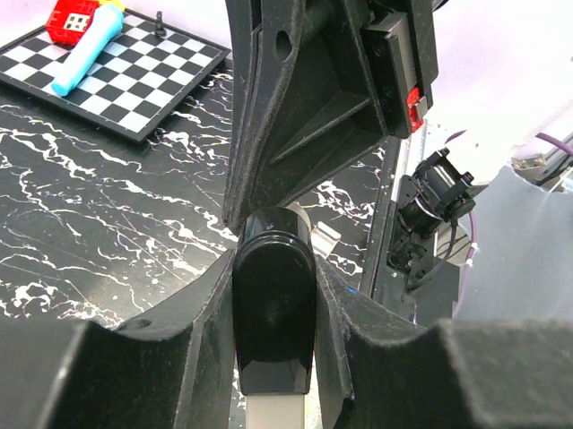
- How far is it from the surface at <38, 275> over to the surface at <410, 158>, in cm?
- 63cm
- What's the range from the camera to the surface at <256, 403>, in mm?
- 133mm
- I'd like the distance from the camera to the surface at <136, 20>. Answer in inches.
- 28in
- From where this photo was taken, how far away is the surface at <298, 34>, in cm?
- 11cm
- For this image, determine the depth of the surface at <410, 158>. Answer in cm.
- 68cm
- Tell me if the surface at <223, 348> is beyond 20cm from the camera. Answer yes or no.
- no
